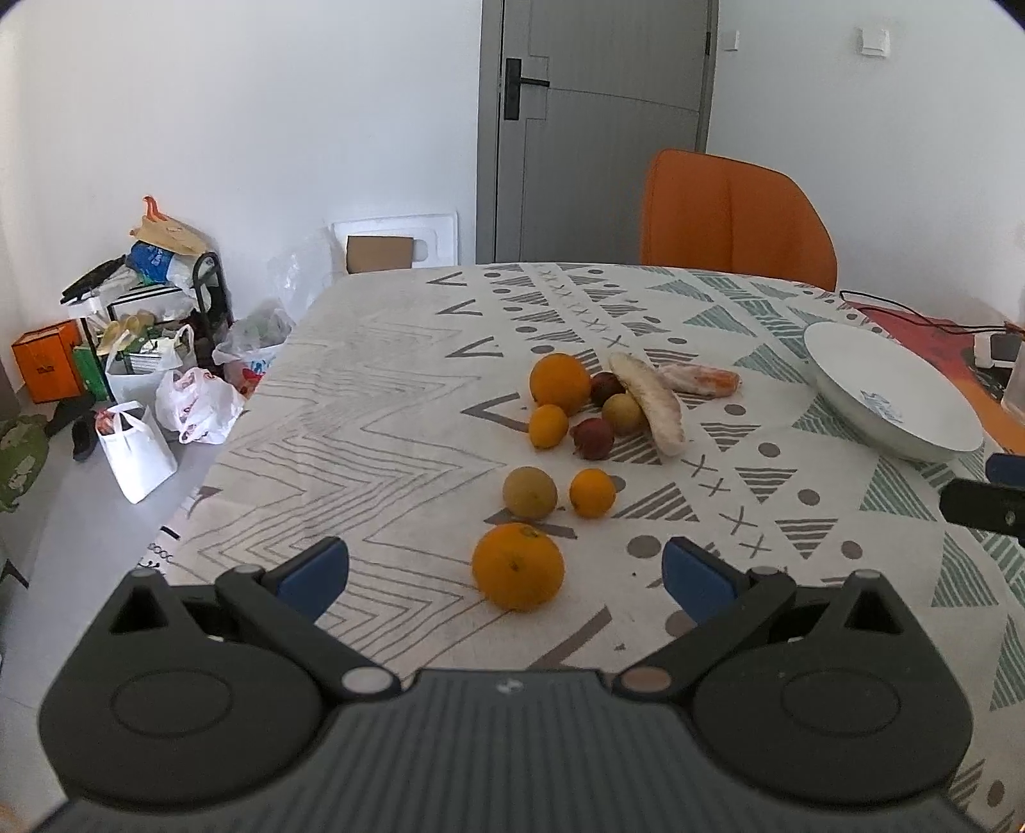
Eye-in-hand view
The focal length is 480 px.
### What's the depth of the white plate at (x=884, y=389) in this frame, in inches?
It's about 14.2 inches away.

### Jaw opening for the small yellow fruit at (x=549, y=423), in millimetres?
It measures about 24 millimetres.

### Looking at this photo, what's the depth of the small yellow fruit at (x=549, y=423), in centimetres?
About 28.1 centimetres.

